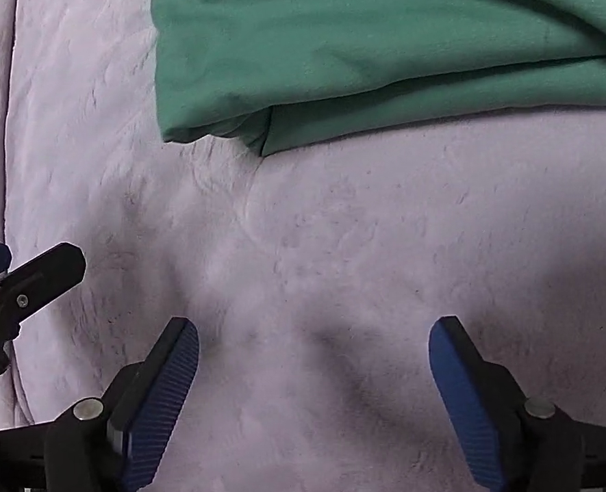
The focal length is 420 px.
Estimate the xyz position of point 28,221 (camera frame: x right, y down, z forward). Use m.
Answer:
(-0.229, -0.017, 0.298)

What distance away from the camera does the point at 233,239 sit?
19.1 cm

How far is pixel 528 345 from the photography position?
128mm

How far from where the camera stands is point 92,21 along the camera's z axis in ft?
0.81

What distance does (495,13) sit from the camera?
10.6 cm

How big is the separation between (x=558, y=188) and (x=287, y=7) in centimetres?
11.2

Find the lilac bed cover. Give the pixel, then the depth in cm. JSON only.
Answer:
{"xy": [392, 298], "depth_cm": 15.4}

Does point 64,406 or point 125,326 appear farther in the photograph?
point 64,406

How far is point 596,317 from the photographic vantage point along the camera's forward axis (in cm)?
11.6

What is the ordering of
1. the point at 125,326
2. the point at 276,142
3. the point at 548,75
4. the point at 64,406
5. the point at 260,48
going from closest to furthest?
the point at 548,75, the point at 260,48, the point at 276,142, the point at 125,326, the point at 64,406

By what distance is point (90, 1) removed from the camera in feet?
0.82

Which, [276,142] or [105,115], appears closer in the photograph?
[276,142]

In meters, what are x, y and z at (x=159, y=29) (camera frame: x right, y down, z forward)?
(-0.060, -0.089, 0.151)

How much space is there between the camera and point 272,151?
0.18 meters

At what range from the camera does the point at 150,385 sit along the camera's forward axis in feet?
0.28

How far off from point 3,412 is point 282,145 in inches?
17.56

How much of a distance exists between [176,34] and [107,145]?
4.64 inches

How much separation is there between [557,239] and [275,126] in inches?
4.71
